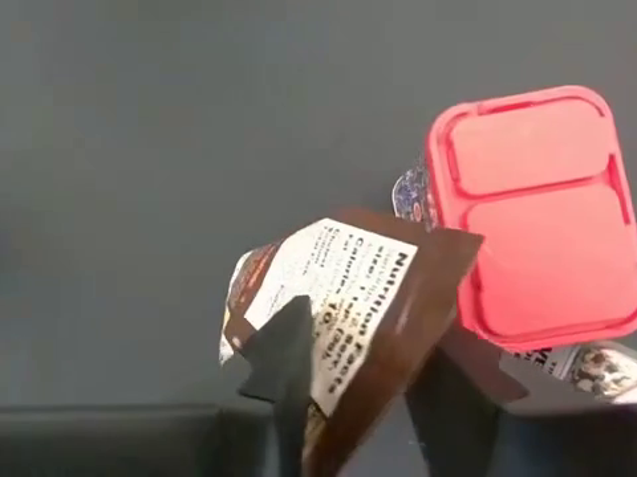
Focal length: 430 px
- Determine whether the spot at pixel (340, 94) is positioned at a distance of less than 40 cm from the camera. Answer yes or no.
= yes
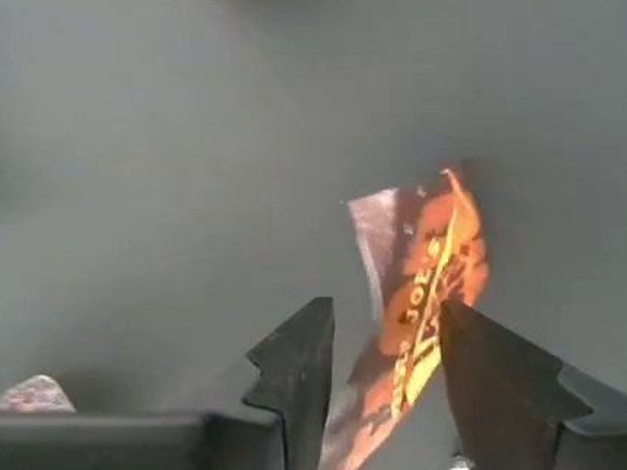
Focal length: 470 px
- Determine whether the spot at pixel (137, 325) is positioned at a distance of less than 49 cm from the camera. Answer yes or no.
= yes
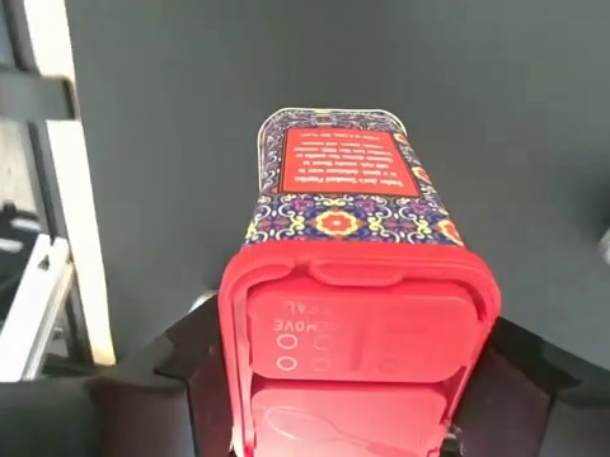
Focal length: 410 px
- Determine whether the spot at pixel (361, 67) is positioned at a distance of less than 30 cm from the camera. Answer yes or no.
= yes
